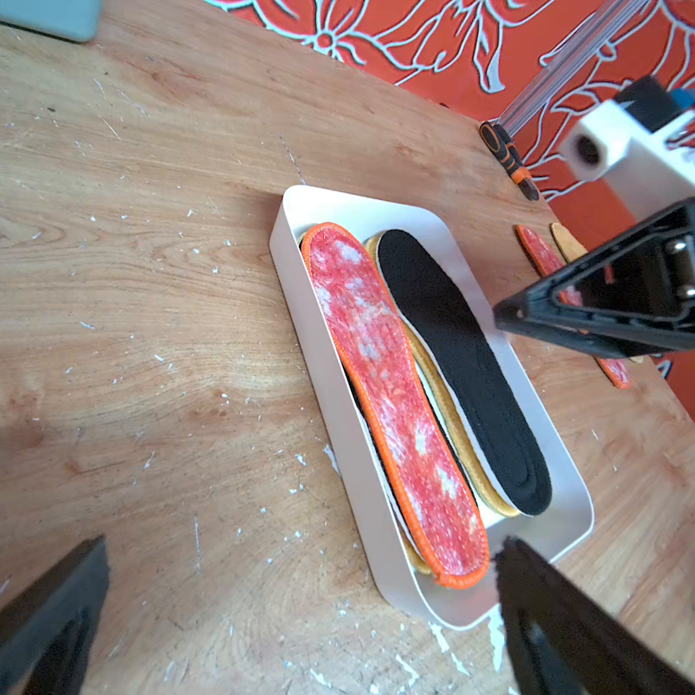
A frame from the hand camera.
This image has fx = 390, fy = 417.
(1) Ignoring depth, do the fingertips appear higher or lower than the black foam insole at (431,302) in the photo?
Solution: lower
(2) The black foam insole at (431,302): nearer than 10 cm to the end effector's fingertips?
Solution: nope
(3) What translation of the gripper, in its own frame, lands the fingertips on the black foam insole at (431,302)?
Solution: 11.3 cm right, then 3.5 cm down, then 24.0 cm forward
